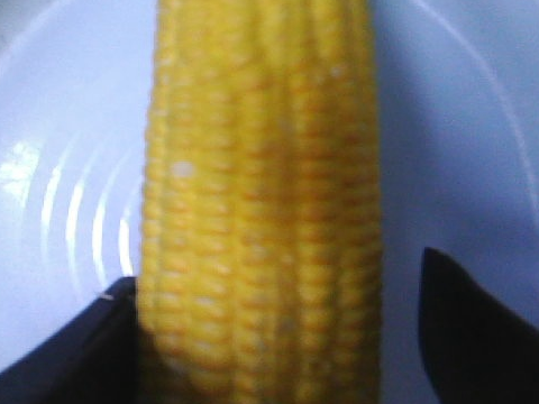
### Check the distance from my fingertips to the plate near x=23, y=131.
around 0.083 m

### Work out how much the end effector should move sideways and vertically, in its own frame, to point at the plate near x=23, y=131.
0.068 m to the left; 0.028 m up

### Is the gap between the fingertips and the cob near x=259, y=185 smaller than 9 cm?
yes

